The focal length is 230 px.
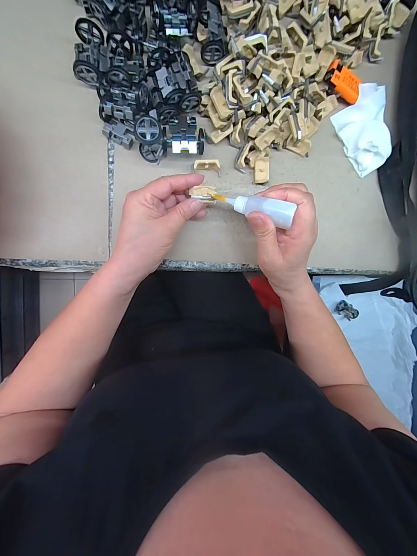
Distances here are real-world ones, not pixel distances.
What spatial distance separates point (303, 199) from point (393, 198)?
210mm

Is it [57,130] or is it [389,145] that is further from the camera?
[389,145]

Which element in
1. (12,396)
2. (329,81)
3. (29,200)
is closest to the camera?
(12,396)

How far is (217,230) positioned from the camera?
302 millimetres

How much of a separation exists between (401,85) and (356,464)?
0.451 metres

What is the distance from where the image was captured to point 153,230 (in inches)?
8.99

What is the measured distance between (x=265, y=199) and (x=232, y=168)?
9.9cm

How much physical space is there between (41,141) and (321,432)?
1.300 ft

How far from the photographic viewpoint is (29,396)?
0.233m

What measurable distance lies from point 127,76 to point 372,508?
0.414m

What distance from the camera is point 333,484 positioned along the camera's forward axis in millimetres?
145

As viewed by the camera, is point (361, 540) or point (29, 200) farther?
point (29, 200)

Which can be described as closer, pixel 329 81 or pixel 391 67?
pixel 329 81

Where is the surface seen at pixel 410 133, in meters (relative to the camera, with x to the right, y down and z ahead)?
(0.271, -0.194, 0.310)

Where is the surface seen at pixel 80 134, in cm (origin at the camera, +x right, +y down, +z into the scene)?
(-14.9, -16.7, 26.9)

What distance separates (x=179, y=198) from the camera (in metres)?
0.270

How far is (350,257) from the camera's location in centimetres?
33.7

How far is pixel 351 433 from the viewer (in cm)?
18.2

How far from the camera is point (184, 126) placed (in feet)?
0.868

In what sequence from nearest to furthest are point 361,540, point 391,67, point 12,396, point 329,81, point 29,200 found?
1. point 361,540
2. point 12,396
3. point 29,200
4. point 329,81
5. point 391,67

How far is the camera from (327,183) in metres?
0.319

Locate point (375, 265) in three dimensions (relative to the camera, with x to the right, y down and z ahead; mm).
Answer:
(248, -18, 342)

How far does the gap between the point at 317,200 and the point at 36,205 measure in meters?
0.354
